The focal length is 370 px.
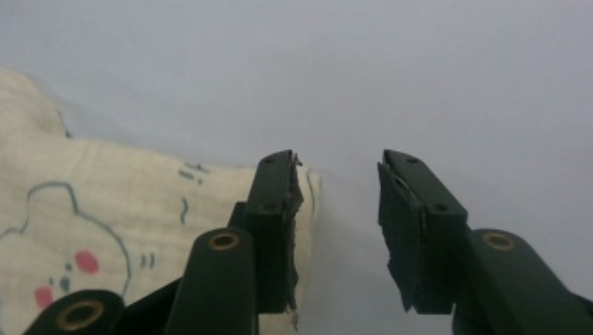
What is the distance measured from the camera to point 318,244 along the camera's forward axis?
5.34 inches

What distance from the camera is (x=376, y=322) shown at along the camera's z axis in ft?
0.399

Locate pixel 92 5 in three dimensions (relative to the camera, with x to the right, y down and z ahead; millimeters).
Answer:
(-117, -93, 213)

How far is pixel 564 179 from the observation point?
5.58 inches

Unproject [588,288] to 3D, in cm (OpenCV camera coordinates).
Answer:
(9.9, 4.1, 12.2)

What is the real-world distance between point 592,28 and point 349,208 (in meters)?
0.162

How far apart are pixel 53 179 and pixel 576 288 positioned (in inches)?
7.77

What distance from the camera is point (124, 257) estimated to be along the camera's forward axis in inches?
4.94

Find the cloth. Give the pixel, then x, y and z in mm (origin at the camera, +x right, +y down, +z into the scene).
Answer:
[75, 211], at (-81, 16, 138)

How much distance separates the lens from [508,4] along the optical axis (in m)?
0.192

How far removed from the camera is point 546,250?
129 mm

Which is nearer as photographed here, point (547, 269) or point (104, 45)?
point (547, 269)

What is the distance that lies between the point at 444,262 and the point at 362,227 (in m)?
0.064

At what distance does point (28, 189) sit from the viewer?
0.474ft

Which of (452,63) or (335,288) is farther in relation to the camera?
(452,63)

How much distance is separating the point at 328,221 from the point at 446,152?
5.8 centimetres

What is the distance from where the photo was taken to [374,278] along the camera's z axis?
5.06 inches

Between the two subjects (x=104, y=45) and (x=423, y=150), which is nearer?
(x=423, y=150)
